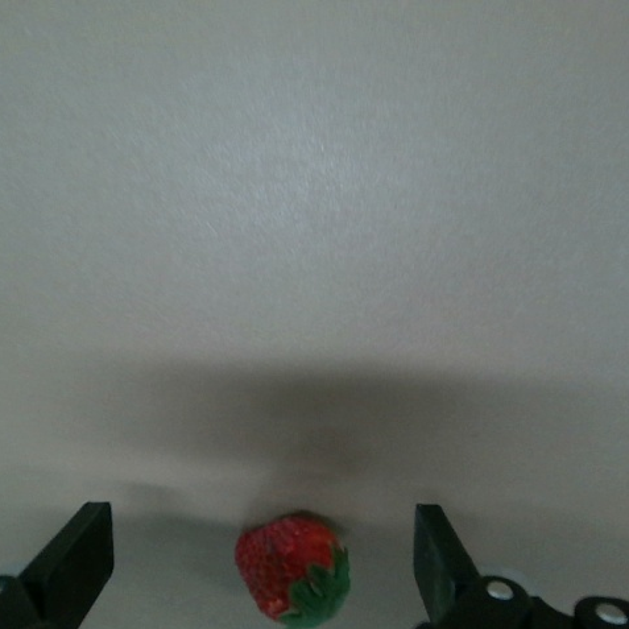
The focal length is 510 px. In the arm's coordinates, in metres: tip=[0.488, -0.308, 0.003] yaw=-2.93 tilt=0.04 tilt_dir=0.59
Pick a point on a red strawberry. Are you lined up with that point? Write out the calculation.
Red strawberry: pixel (290, 559)
Where the gripper would land: (267, 504)
Error right in the picture ≈ 0.008 m
Error up in the picture ≈ -0.009 m
Picture right, in the arm's axes = (cos(yaw), sin(yaw)) = (cos(-2.93), sin(-2.93)) = (-0.978, -0.210)
Picture up, in the arm's axes = (-sin(yaw), cos(yaw)) = (0.210, -0.978)
Move = error right · picture right + error up · picture up = 0.008 · (-0.978, -0.210) + (-0.009) · (0.210, -0.978) = (-0.010, 0.007) m
Goal = tip + move = (0.488, -0.308) + (-0.010, 0.007) = (0.478, -0.301) m
Distance to move = √((-0.010)² + 0.007²) = 0.012 m
Lined up (within 0.02 m)? 0.012 < 0.02, so yes
